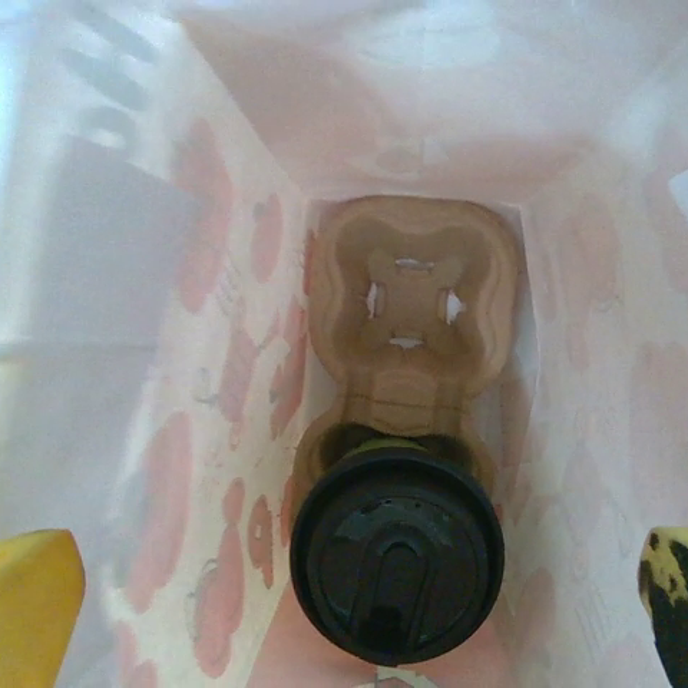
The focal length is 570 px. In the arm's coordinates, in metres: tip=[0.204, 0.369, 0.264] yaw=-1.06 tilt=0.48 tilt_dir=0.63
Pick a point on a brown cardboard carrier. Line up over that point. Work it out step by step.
Brown cardboard carrier: at (407, 307)
Going straight down, the gripper lands at: (382, 418)
Error right in the picture ≈ 0.016 m
Error up in the picture ≈ 0.061 m
Picture right, in the arm's axes = (cos(yaw), sin(yaw)) = (cos(-1.06), sin(-1.06)) = (0.489, -0.872)
Picture up, in the arm's axes = (-sin(yaw), cos(yaw)) = (0.872, 0.489)
Move = error right × picture right + error up × picture up = 0.016 × (0.489, -0.872) + 0.061 × (0.872, 0.489) = (0.061, 0.016) m
Goal = tip + move = (0.204, 0.369) + (0.061, 0.016) = (0.265, 0.385) m
Length of the move = √(0.061² + 0.016²) = 0.063 m
Already lined up (within 0.02 m)? 0.063 ≥ 0.02, so no
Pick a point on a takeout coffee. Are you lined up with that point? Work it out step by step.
Takeout coffee: at (399, 566)
Going straight down, the gripper lands at: (382, 418)
Error right in the picture ≈ 0.008 m
Error up in the picture ≈ -0.049 m
Picture right, in the arm's axes = (cos(yaw), sin(yaw)) = (cos(-1.06), sin(-1.06)) = (0.489, -0.872)
Picture up, in the arm's axes = (-sin(yaw), cos(yaw)) = (0.872, 0.489)
Move = error right × picture right + error up × picture up = 0.008 × (0.489, -0.872) + (-0.049) × (0.872, 0.489) = (-0.039, -0.031) m
Goal = tip + move = (0.204, 0.369) + (-0.039, -0.031) = (0.165, 0.338) m
Length of the move = √((-0.039)² + (-0.031)²) = 0.050 m
Lined up (within 0.02 m)? 0.050 ≥ 0.02, so no
